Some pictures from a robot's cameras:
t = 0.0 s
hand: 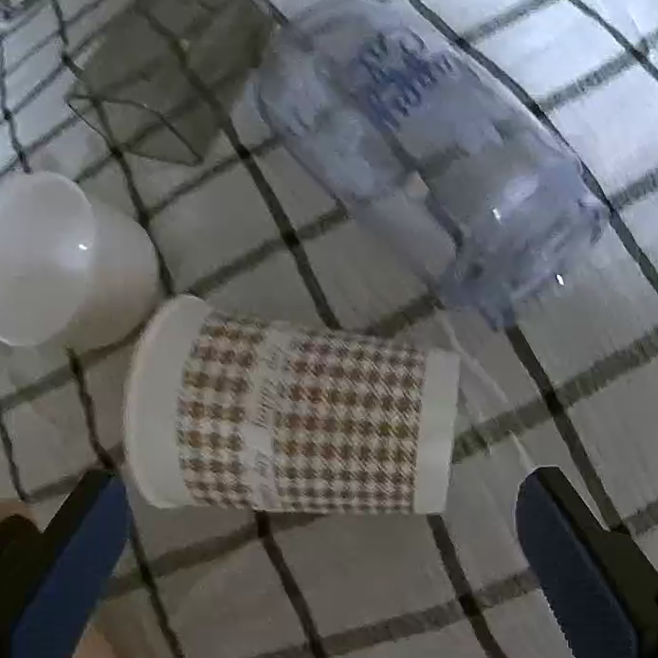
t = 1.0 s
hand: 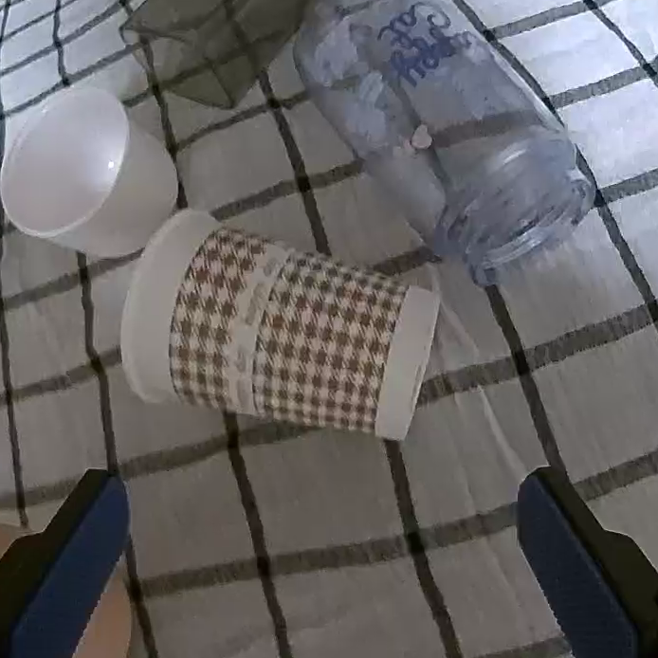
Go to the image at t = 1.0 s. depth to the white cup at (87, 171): 21.5 centimeters.
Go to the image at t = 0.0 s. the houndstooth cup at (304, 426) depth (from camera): 15.4 centimeters.
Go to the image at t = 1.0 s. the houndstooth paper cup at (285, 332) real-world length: 9.5 centimeters.
